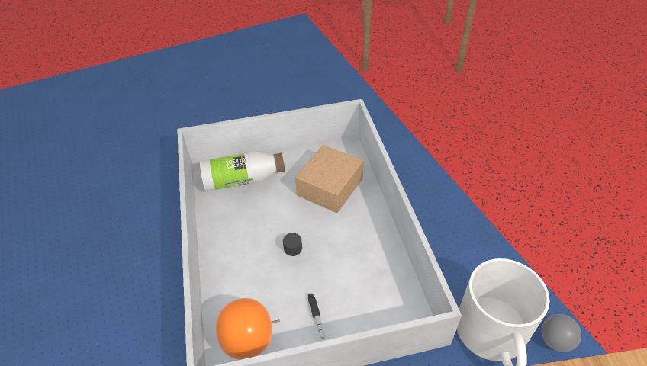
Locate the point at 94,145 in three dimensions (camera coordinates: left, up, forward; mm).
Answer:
(399, 66, 861)

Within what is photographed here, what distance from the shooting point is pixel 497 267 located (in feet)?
1.921

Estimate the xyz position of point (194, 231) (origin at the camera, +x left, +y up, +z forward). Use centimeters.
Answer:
(18.3, -6.9, 69.8)

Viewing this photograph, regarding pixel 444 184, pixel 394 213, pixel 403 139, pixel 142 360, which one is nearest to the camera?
pixel 142 360

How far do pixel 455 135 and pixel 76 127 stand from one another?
1256 millimetres

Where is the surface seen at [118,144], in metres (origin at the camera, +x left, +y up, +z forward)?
(0.358, 0.067, 0.861)

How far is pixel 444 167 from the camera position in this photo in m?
1.643

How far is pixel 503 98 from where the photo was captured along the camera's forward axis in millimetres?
1883

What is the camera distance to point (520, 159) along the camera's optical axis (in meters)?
1.659

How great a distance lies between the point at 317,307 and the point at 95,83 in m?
0.677

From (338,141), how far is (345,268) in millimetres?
256

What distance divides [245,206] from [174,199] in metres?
0.115

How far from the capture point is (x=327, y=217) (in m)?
0.735

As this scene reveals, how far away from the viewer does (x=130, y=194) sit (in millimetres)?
781

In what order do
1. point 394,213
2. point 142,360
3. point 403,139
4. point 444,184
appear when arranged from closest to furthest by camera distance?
point 142,360 → point 394,213 → point 444,184 → point 403,139

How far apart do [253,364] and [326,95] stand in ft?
1.839

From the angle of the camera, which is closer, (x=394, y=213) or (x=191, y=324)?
(x=191, y=324)

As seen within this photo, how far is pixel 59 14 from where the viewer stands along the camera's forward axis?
2412mm

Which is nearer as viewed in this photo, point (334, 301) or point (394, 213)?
point (334, 301)

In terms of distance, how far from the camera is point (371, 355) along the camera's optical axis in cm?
56.9

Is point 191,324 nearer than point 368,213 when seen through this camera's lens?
Yes

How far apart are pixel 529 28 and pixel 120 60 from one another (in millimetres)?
1852

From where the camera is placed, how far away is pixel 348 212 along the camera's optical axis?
29.18 inches
